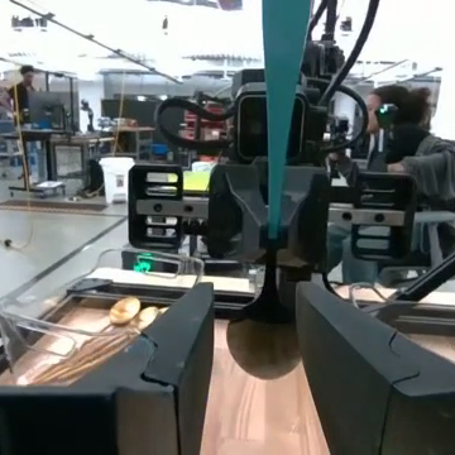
Question: How much do the fingers need to go left or right to get in line with the teal handle at (285, 73)?
Answer: 0.015 meters right

Question: how far forward along the gripper's pointing direction is the teal handle at (285, 73) relative to the finger tips
Answer: About 0.081 meters

